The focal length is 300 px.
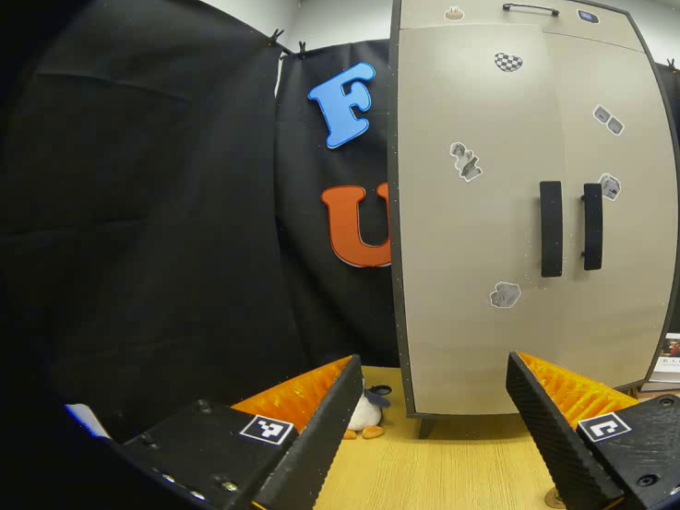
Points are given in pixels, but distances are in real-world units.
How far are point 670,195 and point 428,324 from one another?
0.476m

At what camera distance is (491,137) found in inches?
13.09

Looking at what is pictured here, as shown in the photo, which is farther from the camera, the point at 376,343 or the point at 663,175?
the point at 376,343

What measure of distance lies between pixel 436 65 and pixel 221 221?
0.732m

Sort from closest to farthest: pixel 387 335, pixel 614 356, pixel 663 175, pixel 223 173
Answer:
1. pixel 663 175
2. pixel 614 356
3. pixel 223 173
4. pixel 387 335

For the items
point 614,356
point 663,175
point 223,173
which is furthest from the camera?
point 223,173

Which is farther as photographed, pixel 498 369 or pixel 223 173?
pixel 223 173

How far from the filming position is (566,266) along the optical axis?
1.072 ft

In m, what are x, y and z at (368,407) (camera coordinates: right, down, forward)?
(0.037, 0.418, 0.631)

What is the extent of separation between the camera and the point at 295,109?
38.81 inches

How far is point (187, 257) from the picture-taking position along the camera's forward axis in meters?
0.748

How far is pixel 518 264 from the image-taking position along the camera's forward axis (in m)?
0.349

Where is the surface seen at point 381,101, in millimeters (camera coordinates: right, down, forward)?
(110, -601, 896)

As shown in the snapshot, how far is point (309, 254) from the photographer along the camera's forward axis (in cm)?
106.7

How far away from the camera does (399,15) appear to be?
1.169ft

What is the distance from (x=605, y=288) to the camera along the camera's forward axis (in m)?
0.309

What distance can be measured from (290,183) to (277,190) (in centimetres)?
5.7

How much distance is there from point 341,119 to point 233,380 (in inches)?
41.61

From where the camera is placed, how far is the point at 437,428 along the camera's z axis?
53.4 centimetres

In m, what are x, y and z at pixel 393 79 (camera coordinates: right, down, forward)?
(0.062, -0.306, 0.378)

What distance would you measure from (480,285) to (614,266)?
0.222 m

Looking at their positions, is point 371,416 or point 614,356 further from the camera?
point 371,416

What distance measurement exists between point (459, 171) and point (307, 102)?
86.5 centimetres
